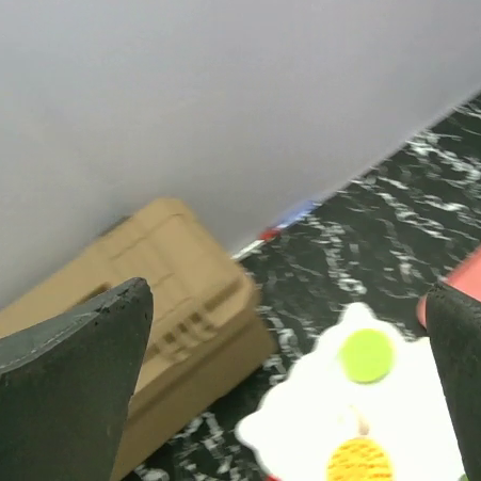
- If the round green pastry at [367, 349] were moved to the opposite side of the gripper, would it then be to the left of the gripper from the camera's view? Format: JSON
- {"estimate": "yes"}
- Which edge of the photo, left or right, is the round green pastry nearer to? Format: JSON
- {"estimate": "right"}
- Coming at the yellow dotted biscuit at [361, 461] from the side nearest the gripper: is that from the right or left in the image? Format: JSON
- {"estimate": "left"}
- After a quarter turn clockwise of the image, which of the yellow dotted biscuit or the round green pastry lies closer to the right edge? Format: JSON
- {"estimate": "the round green pastry"}
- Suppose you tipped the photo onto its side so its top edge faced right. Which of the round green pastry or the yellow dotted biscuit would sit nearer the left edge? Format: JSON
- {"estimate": "the yellow dotted biscuit"}
